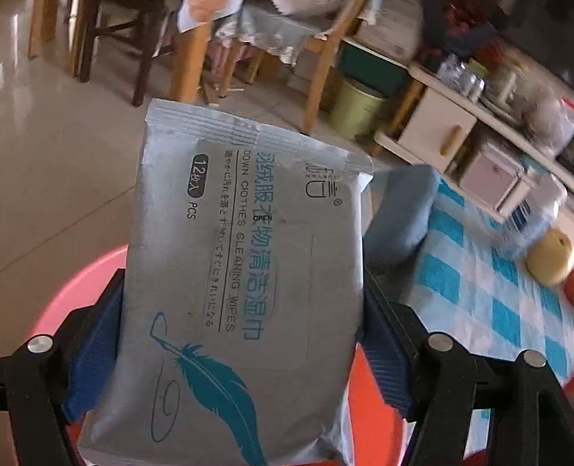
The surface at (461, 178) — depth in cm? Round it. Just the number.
135
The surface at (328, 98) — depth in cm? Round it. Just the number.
158
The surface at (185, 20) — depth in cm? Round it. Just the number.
95
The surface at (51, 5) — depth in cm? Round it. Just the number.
119
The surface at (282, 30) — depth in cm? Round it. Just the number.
115
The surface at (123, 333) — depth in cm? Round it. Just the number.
9
